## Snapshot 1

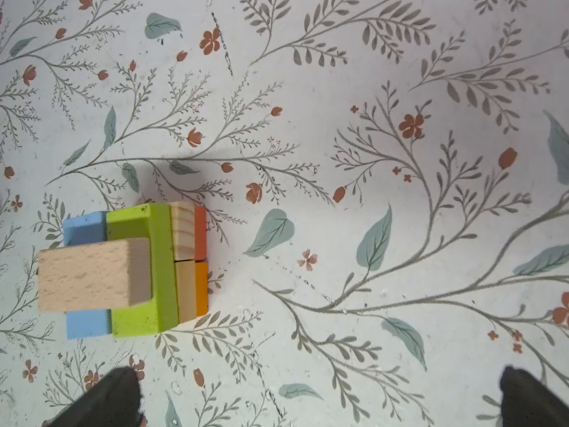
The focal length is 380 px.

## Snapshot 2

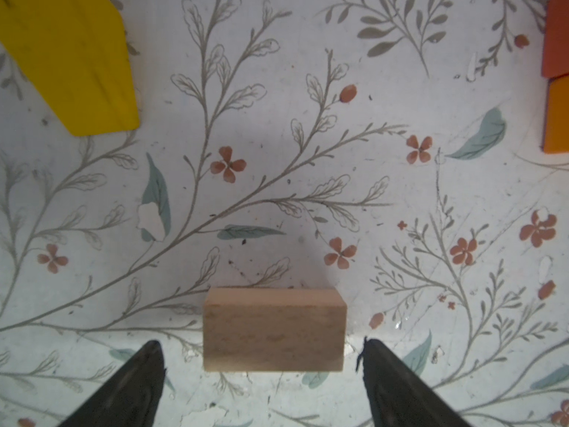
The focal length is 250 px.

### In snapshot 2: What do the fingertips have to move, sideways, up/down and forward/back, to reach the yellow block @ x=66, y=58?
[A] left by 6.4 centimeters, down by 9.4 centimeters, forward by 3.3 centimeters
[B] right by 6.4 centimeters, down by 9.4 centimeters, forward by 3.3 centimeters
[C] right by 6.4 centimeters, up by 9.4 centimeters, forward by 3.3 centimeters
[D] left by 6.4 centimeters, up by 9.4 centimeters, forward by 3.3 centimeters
D

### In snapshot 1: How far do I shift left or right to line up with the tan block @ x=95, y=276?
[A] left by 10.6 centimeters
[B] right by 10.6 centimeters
A

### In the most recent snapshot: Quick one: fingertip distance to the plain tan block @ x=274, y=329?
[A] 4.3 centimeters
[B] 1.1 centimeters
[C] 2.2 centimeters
B

